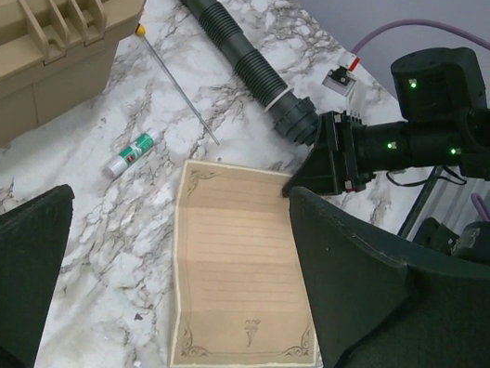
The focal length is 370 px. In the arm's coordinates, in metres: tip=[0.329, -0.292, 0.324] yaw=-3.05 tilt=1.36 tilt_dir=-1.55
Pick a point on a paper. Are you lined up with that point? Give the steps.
Paper: pixel (242, 312)
Going straight down, the gripper lands at: (106, 283)
Gap right in the picture ≈ 0.166 m
Gap up in the picture ≈ -0.027 m
Picture right, in the arm's axes = (cos(yaw), sin(yaw)) = (cos(-3.05), sin(-3.05)) = (-0.996, -0.091)
Picture up, in the arm's axes = (-sin(yaw), cos(yaw)) = (0.091, -0.996)
Move = gap right × picture right + gap up × picture up = 0.166 × (-0.996, -0.091) + (-0.027) × (0.091, -0.996) = (-0.168, 0.012) m
Target = tip + move = (0.329, -0.292) + (-0.168, 0.012) = (0.161, -0.280) m
Distance to move = √((-0.168)² + 0.012²) = 0.168 m
Lined up (within 0.02 m)? 0.168 ≥ 0.02, so no
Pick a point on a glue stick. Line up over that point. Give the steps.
Glue stick: pixel (143, 144)
Going straight down, the gripper lands at: (106, 283)
Gap right in the picture ≈ 0.025 m
Gap up in the picture ≈ 0.167 m
Picture right, in the arm's axes = (cos(yaw), sin(yaw)) = (cos(-3.05), sin(-3.05)) = (-0.996, -0.091)
Picture up, in the arm's axes = (-sin(yaw), cos(yaw)) = (0.091, -0.996)
Move = gap right × picture right + gap up × picture up = 0.025 × (-0.996, -0.091) + 0.167 × (0.091, -0.996) = (-0.010, -0.169) m
Target = tip + move = (0.329, -0.292) + (-0.010, -0.169) = (0.319, -0.461) m
Distance to move = √((-0.010)² + (-0.169)²) = 0.169 m
Lined up already (within 0.02 m)? 0.169 ≥ 0.02, so no
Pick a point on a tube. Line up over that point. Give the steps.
Tube: pixel (293, 114)
Going straight down, the gripper lands at: (106, 283)
Gap right in the picture ≈ 0.227 m
Gap up in the picture ≈ 0.226 m
Picture right, in the arm's axes = (cos(yaw), sin(yaw)) = (cos(-3.05), sin(-3.05)) = (-0.996, -0.091)
Picture up, in the arm's axes = (-sin(yaw), cos(yaw)) = (0.091, -0.996)
Move = gap right × picture right + gap up × picture up = 0.227 × (-0.996, -0.091) + 0.226 × (0.091, -0.996) = (-0.206, -0.246) m
Target = tip + move = (0.329, -0.292) + (-0.206, -0.246) = (0.123, -0.538) m
Distance to move = √((-0.206)² + (-0.246)²) = 0.321 m
Lined up already (within 0.02 m)? 0.321 ≥ 0.02, so no
